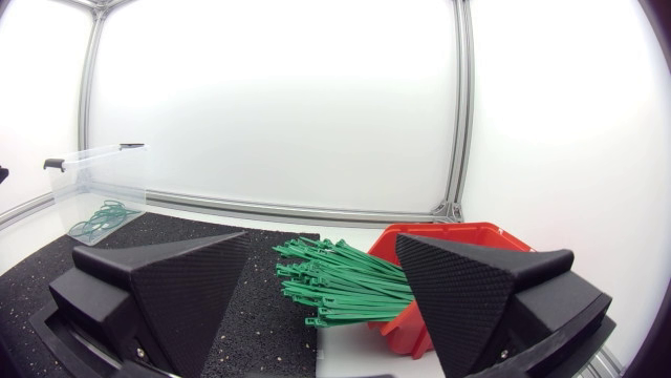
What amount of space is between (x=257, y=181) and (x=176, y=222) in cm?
24.5

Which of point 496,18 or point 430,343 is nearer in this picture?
point 430,343

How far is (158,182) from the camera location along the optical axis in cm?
63.0

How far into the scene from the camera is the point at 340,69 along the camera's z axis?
1.870 ft

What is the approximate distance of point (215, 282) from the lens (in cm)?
7.1

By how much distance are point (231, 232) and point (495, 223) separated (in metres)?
0.59

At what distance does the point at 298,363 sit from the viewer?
0.638 feet

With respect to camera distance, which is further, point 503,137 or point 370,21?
point 370,21

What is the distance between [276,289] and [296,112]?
0.43m

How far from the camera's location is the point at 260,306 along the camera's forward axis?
0.28m

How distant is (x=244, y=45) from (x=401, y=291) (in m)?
0.66

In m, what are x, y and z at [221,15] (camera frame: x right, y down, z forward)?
(-0.301, -0.469, 0.526)

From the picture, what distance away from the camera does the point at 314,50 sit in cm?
55.8

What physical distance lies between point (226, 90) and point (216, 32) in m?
0.19

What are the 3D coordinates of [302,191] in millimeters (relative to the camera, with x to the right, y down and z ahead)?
(-62, 39, 637)

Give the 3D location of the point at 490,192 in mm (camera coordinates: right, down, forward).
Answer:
(390, 37, 468)

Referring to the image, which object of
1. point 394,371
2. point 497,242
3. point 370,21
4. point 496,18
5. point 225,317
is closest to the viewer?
point 394,371

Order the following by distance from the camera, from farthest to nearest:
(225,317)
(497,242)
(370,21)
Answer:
(370,21), (497,242), (225,317)

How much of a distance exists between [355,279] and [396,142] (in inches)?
17.60

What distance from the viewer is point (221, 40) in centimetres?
54.5

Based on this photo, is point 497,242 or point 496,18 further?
point 496,18

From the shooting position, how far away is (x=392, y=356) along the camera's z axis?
0.22 metres

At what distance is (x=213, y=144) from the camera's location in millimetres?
609
